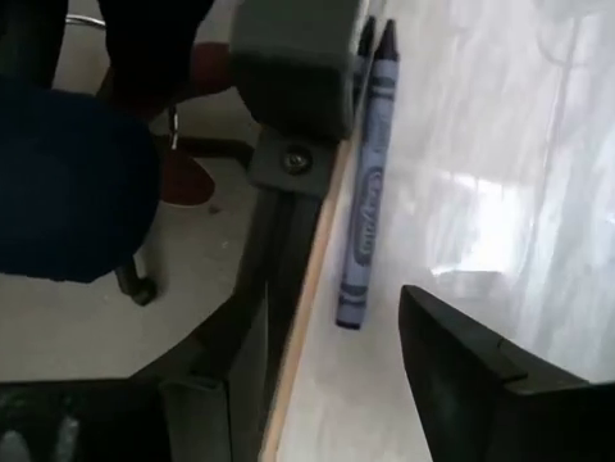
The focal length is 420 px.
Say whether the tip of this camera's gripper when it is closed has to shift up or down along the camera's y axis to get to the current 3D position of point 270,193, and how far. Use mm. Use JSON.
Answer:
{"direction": "up", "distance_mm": 31}

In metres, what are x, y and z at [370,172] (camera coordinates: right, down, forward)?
(0.018, -0.017, 0.122)

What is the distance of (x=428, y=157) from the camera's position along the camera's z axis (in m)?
0.131

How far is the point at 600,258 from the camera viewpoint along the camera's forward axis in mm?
129

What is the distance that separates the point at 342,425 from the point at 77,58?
1067 mm

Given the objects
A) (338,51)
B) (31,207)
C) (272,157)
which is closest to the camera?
(338,51)

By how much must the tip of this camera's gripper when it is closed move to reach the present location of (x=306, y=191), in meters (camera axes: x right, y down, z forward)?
(-0.007, -0.031, 0.019)

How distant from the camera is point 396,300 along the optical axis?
0.130 m

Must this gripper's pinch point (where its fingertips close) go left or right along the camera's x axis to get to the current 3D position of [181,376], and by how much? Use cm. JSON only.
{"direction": "left", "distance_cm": 2.5}

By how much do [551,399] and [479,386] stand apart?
1.6cm

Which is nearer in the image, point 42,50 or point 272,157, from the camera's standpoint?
point 272,157

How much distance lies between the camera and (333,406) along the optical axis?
130mm

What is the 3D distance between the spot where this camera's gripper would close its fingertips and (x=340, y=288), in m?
0.018

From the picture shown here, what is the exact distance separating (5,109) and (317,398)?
0.964 feet

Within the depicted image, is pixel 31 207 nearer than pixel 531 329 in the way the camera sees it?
No

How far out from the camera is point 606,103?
129mm

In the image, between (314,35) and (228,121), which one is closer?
(314,35)

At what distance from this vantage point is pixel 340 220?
12.9 cm

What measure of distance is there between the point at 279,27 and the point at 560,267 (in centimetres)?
11.0

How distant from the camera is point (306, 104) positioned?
93 mm

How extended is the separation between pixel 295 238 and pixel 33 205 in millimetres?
251

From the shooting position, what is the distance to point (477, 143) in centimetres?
13.0

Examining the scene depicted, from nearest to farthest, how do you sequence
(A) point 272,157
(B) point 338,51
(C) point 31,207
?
1. (B) point 338,51
2. (A) point 272,157
3. (C) point 31,207

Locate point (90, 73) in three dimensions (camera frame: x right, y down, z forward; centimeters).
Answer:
(-49.7, -35.9, 92.4)

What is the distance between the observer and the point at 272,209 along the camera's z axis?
13.1cm

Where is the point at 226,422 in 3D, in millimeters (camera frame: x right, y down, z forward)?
(-12, 29, 61)

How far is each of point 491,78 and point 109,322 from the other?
0.995 metres
